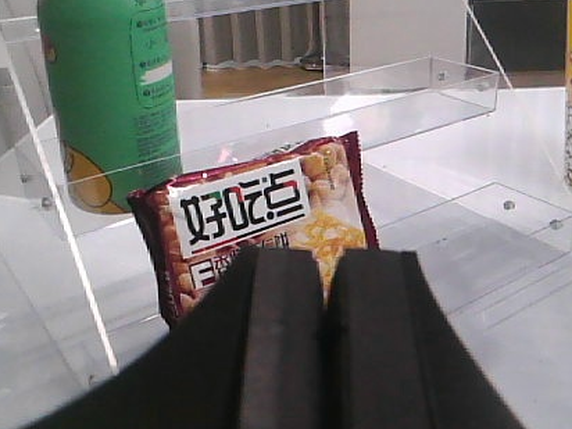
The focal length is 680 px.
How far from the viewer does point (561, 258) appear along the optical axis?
1.663 feet

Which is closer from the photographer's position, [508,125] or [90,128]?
[90,128]

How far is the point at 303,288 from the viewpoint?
103mm

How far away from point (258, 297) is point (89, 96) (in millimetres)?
287

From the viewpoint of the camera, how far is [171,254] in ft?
1.159

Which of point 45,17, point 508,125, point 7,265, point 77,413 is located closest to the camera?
point 77,413

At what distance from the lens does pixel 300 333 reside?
9.2 cm

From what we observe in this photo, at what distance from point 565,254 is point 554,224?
39mm

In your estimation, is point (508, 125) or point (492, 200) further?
point (508, 125)

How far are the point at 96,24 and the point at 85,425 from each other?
0.304 m

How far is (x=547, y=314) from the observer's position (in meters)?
0.446

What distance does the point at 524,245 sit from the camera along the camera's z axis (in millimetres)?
528

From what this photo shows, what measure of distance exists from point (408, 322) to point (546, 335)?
370mm

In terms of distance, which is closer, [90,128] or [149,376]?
[149,376]

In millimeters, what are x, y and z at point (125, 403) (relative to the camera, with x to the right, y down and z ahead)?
(-16, 19, 73)

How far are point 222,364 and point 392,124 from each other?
40.4 centimetres

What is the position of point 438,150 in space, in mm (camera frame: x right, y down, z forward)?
(162, -67, 712)

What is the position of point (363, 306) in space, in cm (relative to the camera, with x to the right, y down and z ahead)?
(1.1, 1.3, 9.5)

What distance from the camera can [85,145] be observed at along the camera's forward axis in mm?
369

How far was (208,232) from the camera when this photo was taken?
35.8cm

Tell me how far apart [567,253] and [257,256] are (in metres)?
0.457

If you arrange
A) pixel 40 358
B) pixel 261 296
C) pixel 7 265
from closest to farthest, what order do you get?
pixel 261 296, pixel 40 358, pixel 7 265

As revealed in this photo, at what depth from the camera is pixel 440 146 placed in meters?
0.724
